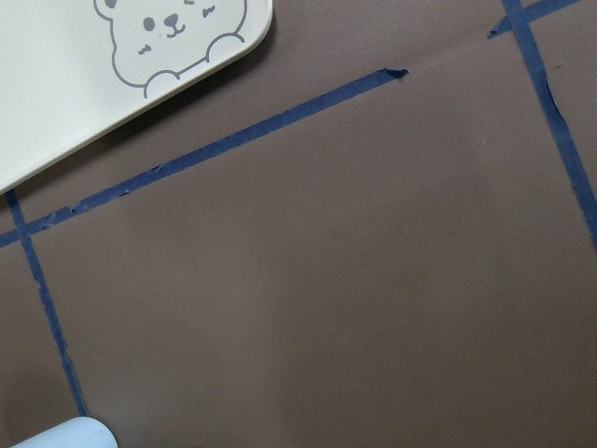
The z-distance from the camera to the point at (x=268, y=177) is 0.308 meters.
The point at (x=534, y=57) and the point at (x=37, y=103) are 0.362 meters apart.
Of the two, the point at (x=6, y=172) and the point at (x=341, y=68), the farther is the point at (x=6, y=172).
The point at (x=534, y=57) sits 0.270 meters from the camera.
